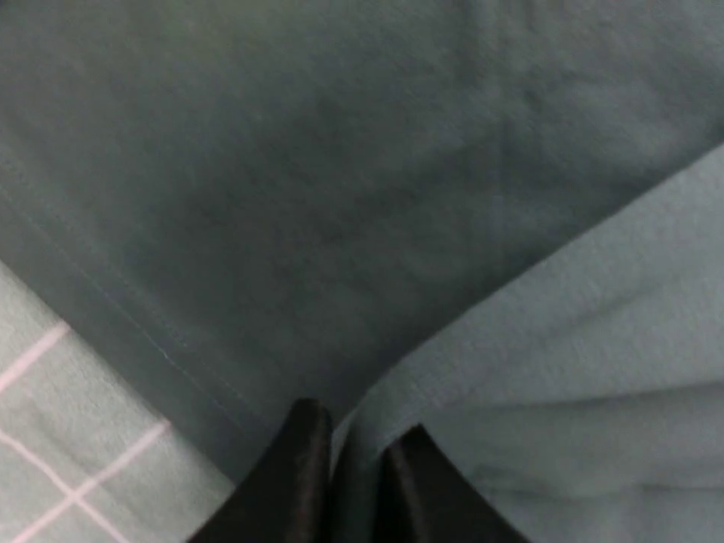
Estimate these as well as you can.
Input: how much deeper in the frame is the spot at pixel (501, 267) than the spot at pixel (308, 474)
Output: roughly 8.4 centimeters
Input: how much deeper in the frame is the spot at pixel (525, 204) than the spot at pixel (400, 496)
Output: roughly 8.3 centimeters
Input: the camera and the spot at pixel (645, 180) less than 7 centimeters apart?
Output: no
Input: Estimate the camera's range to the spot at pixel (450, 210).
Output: roughly 16.9 centimeters
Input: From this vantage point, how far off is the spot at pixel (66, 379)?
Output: roughly 19.4 centimeters
